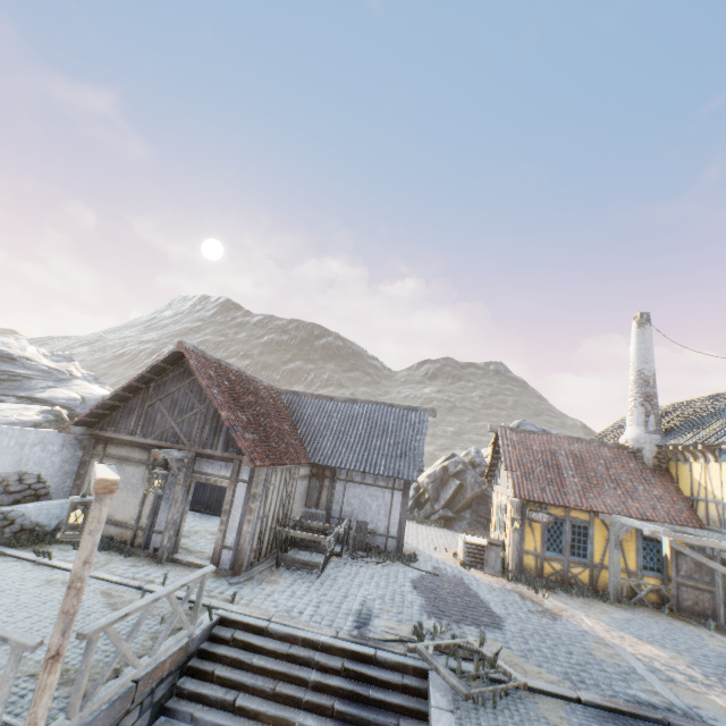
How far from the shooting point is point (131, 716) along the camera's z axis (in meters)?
5.45

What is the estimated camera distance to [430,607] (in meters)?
9.80

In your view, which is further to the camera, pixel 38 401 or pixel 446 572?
pixel 38 401

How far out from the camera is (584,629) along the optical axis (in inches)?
395

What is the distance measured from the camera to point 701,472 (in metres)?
13.5

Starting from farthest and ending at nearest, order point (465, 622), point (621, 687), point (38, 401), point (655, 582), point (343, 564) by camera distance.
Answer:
point (38, 401), point (655, 582), point (343, 564), point (465, 622), point (621, 687)

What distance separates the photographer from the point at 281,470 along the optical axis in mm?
11844

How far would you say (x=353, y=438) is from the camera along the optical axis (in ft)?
51.2

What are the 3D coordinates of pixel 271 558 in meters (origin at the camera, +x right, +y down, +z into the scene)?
(-2.89, 6.18, 11.47)

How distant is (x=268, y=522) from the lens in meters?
11.2

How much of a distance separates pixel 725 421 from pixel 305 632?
16.0 metres

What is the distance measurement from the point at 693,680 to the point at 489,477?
10443 millimetres

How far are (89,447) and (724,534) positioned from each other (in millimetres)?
20801

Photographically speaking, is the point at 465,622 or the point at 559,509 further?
the point at 559,509

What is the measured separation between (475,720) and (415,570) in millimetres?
7267

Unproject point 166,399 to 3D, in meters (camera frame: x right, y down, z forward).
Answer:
(-5.97, 1.12, 11.02)

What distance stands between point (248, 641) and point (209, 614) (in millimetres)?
973

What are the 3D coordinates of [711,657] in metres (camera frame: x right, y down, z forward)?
(9.14, 7.71, 9.51)

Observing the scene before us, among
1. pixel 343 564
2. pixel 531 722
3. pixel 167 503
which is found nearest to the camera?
pixel 531 722

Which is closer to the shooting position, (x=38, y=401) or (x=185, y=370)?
(x=185, y=370)

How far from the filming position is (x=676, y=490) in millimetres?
14328

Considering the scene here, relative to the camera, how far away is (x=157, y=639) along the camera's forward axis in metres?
6.49

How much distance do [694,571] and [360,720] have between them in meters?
13.2
